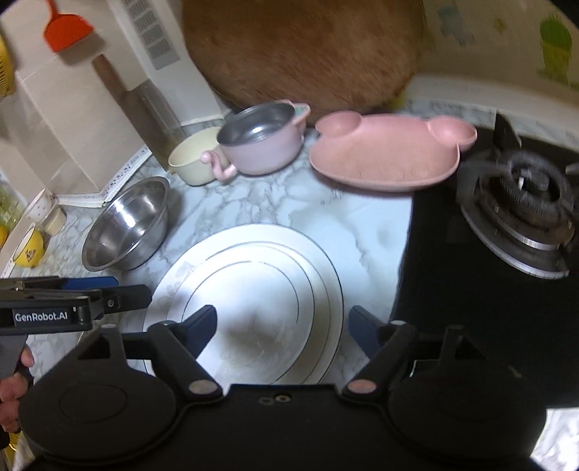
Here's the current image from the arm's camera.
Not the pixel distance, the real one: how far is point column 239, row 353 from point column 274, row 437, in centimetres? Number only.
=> 20.7
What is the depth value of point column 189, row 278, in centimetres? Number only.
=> 29.0
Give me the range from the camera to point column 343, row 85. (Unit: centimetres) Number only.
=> 35.9
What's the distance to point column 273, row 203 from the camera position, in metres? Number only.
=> 0.356
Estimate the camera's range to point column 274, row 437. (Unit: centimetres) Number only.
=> 4.2
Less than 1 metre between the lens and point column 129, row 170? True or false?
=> true
